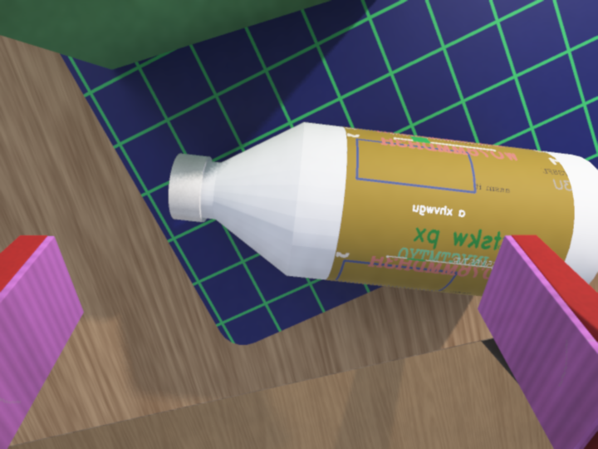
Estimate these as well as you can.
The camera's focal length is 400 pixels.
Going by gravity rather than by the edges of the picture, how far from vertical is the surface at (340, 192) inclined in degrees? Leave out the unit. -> 74
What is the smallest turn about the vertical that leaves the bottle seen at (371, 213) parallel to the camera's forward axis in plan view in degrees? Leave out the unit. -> 80
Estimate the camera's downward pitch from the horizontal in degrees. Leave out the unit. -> 76
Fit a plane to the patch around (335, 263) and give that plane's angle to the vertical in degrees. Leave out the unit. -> 56
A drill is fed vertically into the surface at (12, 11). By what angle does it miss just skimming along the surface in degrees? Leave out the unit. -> 0
